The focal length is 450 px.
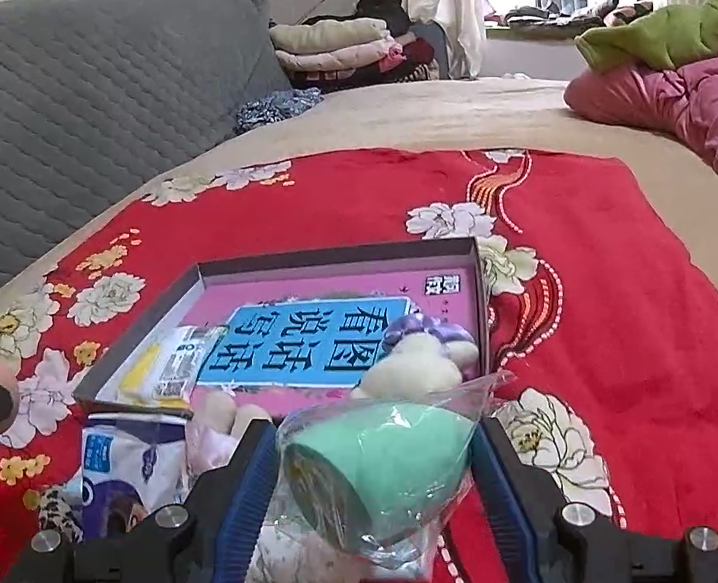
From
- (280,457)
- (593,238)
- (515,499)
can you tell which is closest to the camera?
(515,499)

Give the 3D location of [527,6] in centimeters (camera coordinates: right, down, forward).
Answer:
(114.8, -202.1, 251.1)

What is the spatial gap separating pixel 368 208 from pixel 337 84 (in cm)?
149.5

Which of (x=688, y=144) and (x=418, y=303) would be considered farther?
(x=688, y=144)

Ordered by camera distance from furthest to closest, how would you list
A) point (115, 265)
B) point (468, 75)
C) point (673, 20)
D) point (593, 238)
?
point (468, 75)
point (673, 20)
point (115, 265)
point (593, 238)

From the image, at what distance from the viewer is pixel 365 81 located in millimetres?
1813

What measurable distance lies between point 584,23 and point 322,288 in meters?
2.885

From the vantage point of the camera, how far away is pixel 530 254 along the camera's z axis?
16.02 inches

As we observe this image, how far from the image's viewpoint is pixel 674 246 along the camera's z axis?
1.261ft

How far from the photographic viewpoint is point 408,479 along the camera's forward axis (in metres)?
0.103

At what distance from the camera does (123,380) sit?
0.325 metres

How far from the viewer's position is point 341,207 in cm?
58.3

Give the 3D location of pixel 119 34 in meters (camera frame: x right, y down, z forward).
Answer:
(-0.629, -0.678, 0.909)

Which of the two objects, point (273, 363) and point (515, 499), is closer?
point (515, 499)

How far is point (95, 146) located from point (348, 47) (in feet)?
4.200

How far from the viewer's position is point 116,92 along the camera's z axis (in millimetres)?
905

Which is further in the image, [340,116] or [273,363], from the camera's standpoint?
[340,116]

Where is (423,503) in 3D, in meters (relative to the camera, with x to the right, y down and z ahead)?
(0.016, 0.054, 0.104)

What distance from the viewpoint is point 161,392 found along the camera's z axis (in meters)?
0.305

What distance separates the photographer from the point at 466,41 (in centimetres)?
228.2

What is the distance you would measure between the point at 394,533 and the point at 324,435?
0.105 feet

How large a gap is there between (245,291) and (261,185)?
11.73 inches

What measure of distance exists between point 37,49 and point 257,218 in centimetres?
69.7
